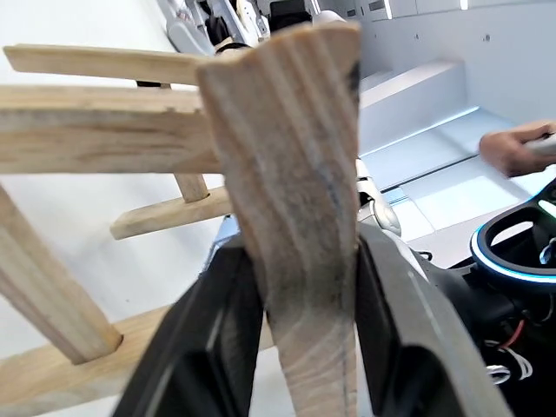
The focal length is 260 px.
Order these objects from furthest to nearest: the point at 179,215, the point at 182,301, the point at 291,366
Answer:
the point at 179,215 → the point at 291,366 → the point at 182,301

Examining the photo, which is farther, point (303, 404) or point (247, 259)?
point (303, 404)

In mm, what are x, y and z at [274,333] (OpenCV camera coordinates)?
(-4, 35, 83)

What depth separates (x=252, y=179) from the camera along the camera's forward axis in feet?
0.20

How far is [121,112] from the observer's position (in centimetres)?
6.6

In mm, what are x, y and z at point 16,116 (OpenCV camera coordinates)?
(-67, -26, 64)

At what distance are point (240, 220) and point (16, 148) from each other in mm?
61

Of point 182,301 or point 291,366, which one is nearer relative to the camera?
point 182,301

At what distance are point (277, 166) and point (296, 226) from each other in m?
0.02

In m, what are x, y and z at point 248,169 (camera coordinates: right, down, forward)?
(-0.009, -0.012, 0.062)

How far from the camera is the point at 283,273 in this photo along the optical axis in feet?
0.23

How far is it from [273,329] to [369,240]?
0.134ft

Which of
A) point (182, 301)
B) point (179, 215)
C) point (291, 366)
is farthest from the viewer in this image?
point (179, 215)

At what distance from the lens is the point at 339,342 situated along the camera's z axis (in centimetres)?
8.6

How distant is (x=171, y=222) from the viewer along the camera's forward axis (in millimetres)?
233

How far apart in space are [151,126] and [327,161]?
4.6cm

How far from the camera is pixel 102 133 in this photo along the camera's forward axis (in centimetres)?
6.7

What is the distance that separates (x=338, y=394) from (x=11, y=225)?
128 millimetres

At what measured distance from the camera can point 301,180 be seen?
63mm

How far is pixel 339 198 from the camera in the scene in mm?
64

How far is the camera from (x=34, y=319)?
9.8cm
